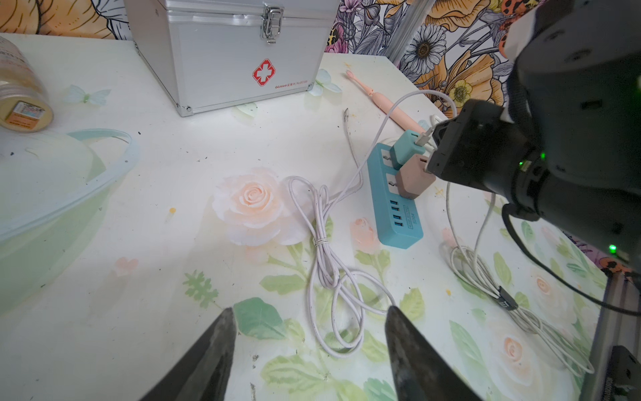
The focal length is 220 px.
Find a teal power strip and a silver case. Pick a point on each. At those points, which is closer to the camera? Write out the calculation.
Teal power strip: pixel (399, 229), depth ~ 29.3 cm
Silver case: pixel (203, 46), depth ~ 26.3 cm
Compare the depths: 26.3 < 29.3
Closer: silver case
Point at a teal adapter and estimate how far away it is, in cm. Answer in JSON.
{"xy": [404, 149], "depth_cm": 33.8}
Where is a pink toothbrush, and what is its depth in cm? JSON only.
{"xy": [404, 120], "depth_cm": 48.2}
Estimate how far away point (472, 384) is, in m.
0.244
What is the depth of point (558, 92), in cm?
9.0
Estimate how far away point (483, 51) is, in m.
0.561
